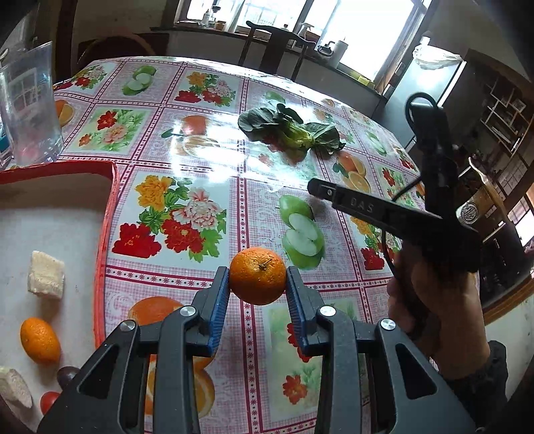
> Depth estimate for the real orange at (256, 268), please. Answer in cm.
10.8 centimeters, roughly.
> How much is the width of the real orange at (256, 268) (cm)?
About 3.2 centimeters across.
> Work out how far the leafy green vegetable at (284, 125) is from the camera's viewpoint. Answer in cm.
27.9 centimeters from the camera.
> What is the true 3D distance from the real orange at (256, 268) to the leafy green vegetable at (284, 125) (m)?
approx 0.240 meters
